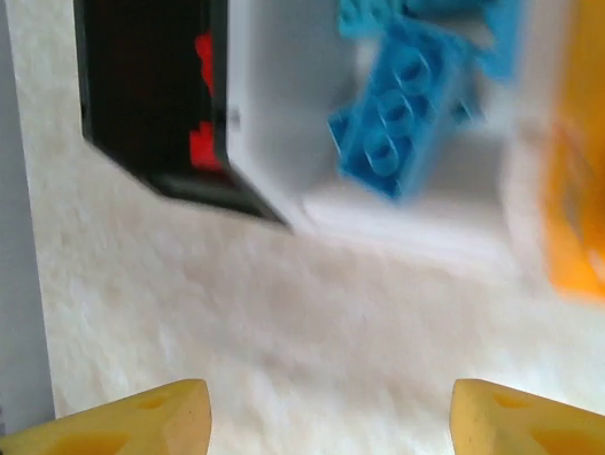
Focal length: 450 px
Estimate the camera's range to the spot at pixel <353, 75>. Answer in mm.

230

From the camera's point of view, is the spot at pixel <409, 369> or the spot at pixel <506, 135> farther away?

spot at pixel <409, 369>

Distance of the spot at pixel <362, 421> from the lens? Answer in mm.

268

